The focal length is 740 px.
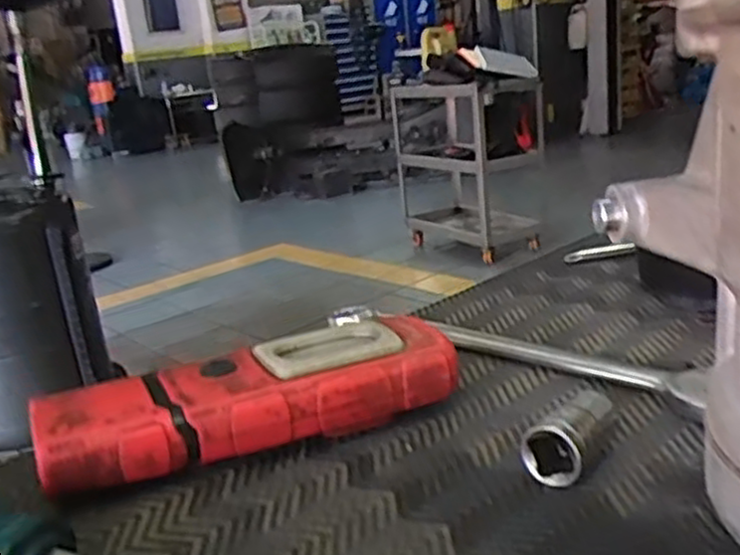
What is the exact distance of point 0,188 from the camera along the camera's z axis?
174.5cm

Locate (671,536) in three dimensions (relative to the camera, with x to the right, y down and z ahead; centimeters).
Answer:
(9.0, 7.7, 22.3)

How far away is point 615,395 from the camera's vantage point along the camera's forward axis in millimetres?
304

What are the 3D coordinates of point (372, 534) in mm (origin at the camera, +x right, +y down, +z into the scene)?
(1, 79, 228)

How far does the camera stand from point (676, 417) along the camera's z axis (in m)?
0.285

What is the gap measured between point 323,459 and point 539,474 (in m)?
0.077

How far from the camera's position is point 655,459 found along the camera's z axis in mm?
264

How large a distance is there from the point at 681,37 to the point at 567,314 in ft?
0.726

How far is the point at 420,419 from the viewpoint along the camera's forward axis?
300 millimetres

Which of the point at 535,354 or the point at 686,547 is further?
the point at 535,354

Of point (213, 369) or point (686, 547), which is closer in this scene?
point (686, 547)

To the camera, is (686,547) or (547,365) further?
(547,365)

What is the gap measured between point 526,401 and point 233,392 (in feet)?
0.403

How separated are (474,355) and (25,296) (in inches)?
63.26

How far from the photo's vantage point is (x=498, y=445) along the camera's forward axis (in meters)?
0.278

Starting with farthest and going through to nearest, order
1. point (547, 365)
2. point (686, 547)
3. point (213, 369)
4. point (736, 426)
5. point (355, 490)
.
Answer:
point (547, 365), point (213, 369), point (355, 490), point (686, 547), point (736, 426)

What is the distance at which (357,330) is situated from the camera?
309 mm

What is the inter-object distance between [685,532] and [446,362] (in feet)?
0.335

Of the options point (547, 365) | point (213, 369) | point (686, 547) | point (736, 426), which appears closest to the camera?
point (736, 426)

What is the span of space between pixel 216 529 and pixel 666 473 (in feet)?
0.497

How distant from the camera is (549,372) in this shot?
330mm

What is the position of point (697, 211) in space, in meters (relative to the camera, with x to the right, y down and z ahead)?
(0.094, -0.019, 0.213)

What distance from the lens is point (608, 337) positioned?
365 millimetres
